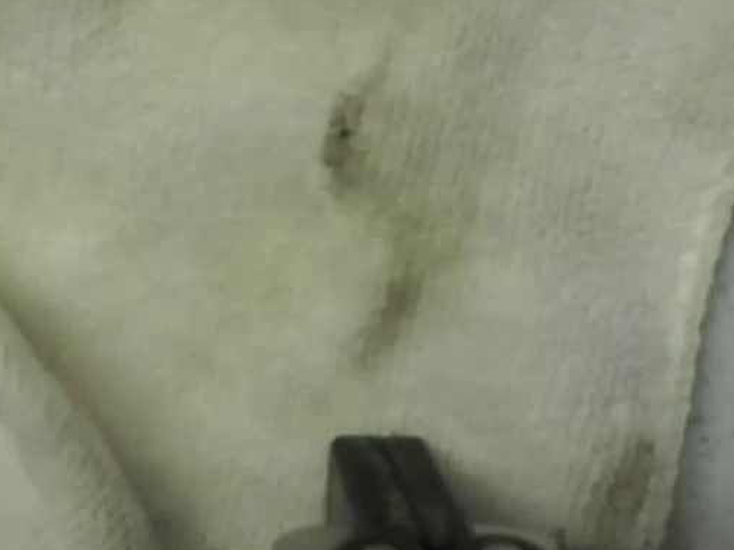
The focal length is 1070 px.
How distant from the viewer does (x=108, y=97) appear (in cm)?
16.9

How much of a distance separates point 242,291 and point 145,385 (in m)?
0.02

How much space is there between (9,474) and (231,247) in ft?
0.17

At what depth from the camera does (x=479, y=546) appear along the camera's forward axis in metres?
0.13

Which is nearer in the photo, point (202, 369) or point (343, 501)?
point (343, 501)

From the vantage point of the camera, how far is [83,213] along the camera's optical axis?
0.17 m

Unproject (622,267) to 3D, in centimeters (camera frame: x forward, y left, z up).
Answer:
(16.9, -3.7, 0.1)

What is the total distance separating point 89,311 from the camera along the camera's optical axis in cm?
17.0

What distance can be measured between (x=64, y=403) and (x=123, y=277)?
0.02m

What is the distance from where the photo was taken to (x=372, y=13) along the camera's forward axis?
17.0 cm

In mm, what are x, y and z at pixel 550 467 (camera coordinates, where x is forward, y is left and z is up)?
(168, -27, -30)

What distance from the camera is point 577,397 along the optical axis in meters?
0.17

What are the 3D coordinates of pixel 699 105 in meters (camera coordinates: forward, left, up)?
(0.168, -0.047, 0.024)

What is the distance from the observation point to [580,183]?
6.66 inches

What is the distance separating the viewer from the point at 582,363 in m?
0.17

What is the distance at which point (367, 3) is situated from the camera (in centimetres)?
17.0

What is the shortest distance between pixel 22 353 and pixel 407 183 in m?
0.07

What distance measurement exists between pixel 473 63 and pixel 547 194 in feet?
0.07
